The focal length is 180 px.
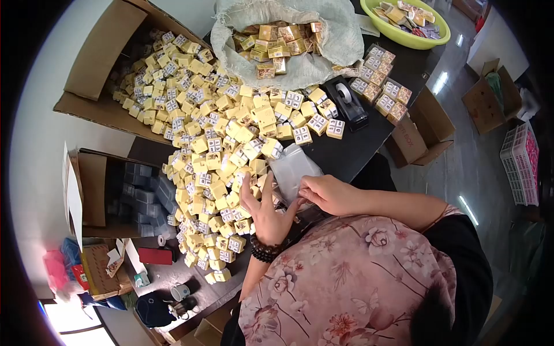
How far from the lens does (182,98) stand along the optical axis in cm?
52.0

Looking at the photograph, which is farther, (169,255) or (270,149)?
(169,255)

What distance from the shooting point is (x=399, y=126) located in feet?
2.339

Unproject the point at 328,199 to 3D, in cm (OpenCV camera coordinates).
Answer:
(8.2, 3.9, 29.9)

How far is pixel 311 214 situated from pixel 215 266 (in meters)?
0.374

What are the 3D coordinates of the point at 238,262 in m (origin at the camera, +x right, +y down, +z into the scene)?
(-0.148, 0.297, 0.550)

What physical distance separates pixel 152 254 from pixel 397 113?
1.060m

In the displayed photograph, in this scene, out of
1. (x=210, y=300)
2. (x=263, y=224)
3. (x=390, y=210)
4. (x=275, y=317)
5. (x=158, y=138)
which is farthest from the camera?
(x=210, y=300)

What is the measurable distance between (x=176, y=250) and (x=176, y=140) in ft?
1.623

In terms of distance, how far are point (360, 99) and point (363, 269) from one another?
438 mm

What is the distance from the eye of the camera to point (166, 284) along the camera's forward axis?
689mm

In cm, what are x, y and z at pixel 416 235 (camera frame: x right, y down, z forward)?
(19.9, 8.7, 19.4)

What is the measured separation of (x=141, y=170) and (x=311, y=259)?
76.5 cm

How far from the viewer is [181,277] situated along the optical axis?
0.644 metres

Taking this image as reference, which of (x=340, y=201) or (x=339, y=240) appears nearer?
(x=339, y=240)

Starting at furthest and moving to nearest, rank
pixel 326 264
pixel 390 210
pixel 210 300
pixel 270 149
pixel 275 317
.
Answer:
pixel 210 300 → pixel 270 149 → pixel 390 210 → pixel 326 264 → pixel 275 317

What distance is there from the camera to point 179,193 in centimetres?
54.4

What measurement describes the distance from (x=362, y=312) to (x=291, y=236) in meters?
0.347

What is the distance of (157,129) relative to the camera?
52.0cm

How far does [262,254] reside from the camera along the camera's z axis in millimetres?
339

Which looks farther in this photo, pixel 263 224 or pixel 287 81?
pixel 287 81

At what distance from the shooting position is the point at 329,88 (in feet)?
1.376

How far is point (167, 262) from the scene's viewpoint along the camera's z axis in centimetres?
61.8
